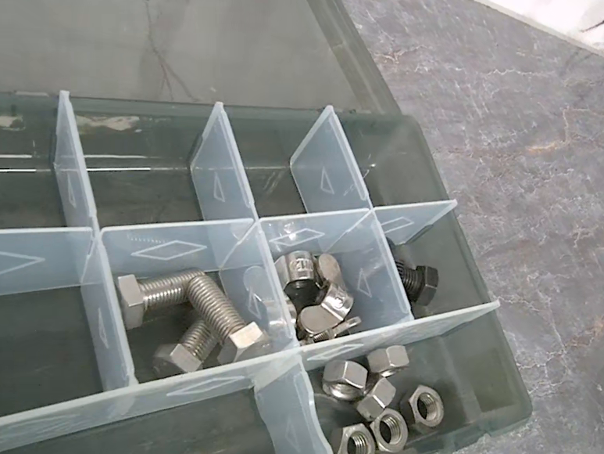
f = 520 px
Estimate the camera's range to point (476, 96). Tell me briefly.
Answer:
Approximately 0.511 m.
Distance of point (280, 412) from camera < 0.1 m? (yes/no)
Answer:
No.
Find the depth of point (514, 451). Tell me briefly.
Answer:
Somewhere near 0.336 m.
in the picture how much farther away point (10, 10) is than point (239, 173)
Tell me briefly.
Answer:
Estimated 0.047 m.
